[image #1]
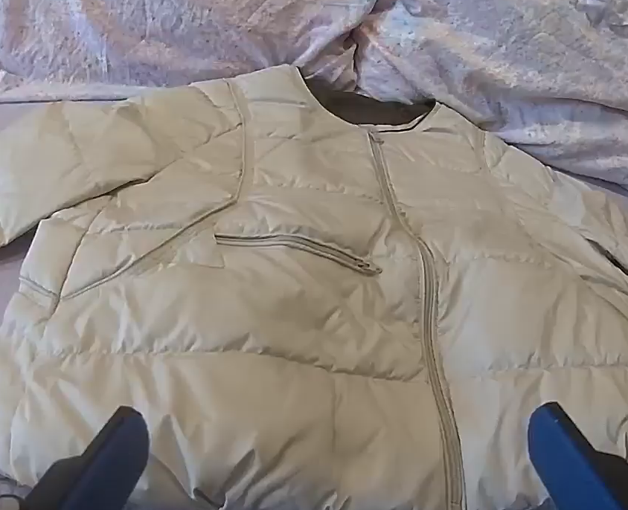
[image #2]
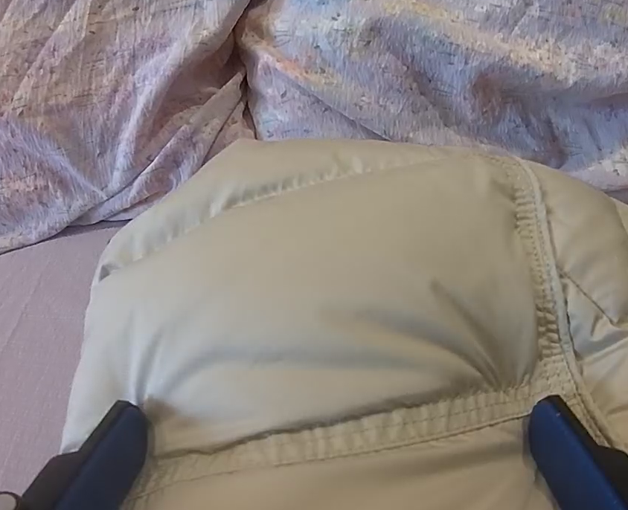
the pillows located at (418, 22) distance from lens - 25.3 cm
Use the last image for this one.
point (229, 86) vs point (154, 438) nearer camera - Point (154, 438)
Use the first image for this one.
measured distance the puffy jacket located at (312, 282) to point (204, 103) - 31.1 cm
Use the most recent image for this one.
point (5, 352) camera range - 21.8 cm
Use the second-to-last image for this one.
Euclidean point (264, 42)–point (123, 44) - 18.7 cm
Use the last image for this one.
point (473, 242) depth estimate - 11.5 cm
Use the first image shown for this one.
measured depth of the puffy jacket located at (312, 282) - 30.6 cm
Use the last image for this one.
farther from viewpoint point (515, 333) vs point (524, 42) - Point (524, 42)
